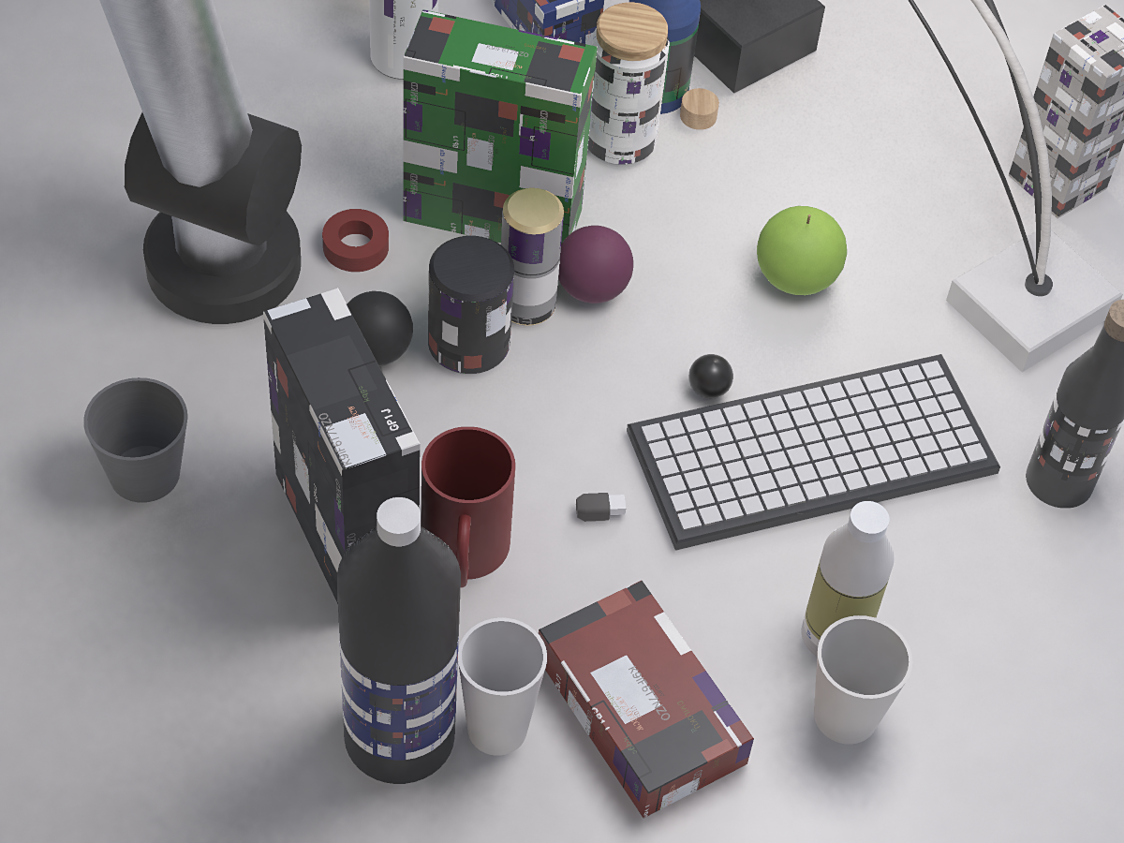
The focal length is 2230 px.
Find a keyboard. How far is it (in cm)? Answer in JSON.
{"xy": [810, 451], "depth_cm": 194.3}
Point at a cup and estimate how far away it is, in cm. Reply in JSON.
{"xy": [501, 669], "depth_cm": 175.6}
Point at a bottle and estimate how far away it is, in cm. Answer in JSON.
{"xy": [1082, 421], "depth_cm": 184.6}
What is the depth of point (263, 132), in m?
1.897
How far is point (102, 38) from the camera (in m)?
2.215
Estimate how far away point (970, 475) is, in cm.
194.6
